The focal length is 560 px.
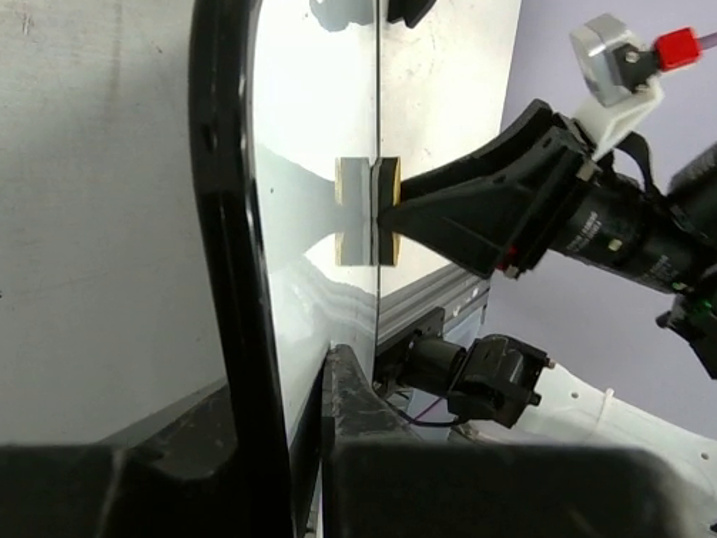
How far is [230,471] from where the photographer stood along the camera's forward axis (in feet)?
0.22

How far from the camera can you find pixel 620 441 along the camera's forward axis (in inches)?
20.64

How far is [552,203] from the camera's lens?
34.1 centimetres

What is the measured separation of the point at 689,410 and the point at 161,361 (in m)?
0.75

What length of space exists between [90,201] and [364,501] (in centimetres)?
26.1

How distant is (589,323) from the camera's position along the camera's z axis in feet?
2.71

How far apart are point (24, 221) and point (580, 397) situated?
0.50m

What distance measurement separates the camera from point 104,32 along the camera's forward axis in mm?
244

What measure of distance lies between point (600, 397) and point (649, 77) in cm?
33.9

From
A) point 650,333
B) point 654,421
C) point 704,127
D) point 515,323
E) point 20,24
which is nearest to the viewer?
point 20,24

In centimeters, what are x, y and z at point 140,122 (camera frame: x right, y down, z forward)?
(-10.7, -7.2, 27.1)

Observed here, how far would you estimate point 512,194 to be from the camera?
34.6 centimetres

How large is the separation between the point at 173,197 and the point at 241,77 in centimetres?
26.0

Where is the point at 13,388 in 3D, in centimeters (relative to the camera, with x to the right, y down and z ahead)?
(-15.7, 5.4, 24.2)

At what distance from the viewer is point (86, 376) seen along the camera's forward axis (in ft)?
0.90

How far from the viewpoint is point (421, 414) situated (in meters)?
0.70

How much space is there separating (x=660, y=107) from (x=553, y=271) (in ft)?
0.82

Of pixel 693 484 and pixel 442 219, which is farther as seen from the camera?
pixel 693 484

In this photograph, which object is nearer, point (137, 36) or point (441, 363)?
point (137, 36)

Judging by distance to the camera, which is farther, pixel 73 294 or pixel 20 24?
pixel 73 294

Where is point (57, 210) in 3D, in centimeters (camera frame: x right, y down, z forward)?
(-13.4, -2.6, 24.2)

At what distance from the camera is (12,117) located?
0.22m

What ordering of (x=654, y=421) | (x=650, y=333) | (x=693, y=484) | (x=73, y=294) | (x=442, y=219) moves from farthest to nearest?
(x=650, y=333) → (x=654, y=421) → (x=693, y=484) → (x=442, y=219) → (x=73, y=294)
